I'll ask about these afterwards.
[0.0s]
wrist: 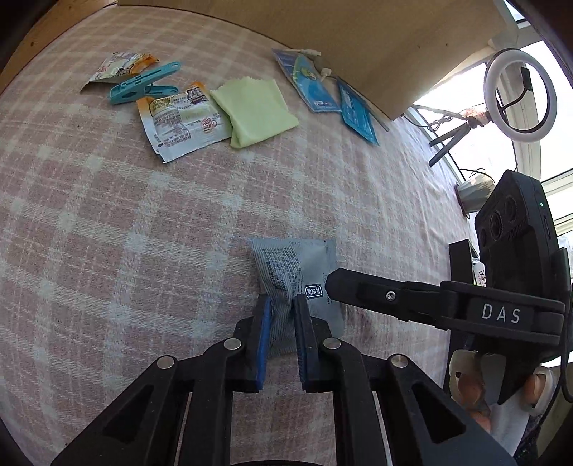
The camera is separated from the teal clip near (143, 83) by 3.8 in.
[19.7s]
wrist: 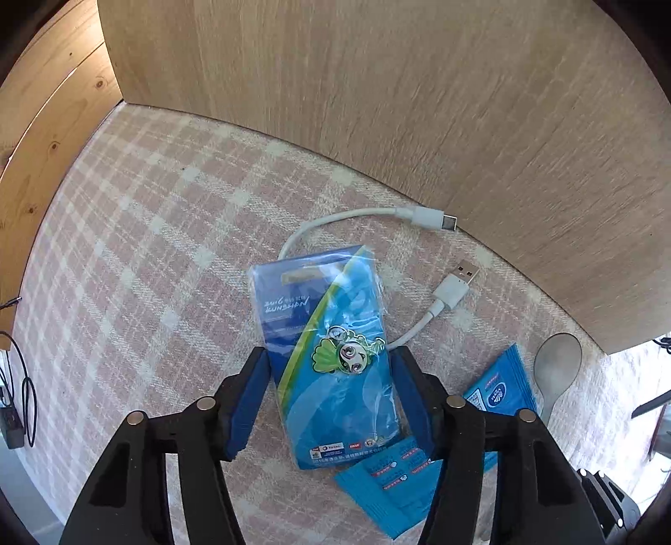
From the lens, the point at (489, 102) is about 3.1 in away.
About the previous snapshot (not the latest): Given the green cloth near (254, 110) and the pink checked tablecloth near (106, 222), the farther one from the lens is the green cloth.
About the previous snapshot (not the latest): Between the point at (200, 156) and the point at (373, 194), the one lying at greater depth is the point at (373, 194).
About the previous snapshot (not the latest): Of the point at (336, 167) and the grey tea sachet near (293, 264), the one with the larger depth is the point at (336, 167).
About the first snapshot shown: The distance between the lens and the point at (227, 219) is 5.1 in.
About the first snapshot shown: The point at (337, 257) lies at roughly 6.7 in from the camera.
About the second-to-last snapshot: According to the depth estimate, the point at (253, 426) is 4.0 in from the camera.
